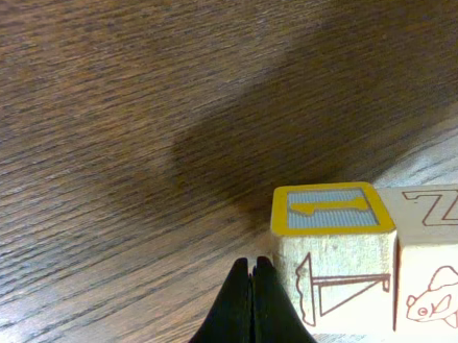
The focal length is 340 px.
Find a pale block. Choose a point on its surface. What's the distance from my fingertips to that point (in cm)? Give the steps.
Where the fingertips would meet: at (254, 276), depth ≈ 9.5 cm
Pale block: at (333, 226), depth ≈ 8.1 cm
Forward = object depth - fingertip depth = 8.1 - 9.5 = -1.4 cm
Right of the fingertips ≈ 1.9 cm
Down from the fingertips ≈ -1.7 cm
Straight-line distance = sqrt(forward^2 + right^2 + down^2) = sqrt((-1.4)^2 + 1.9^2 + (-1.7)^2) = 2.9 cm
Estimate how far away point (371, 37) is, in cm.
10.7
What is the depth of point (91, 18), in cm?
8.0
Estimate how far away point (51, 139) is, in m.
0.084
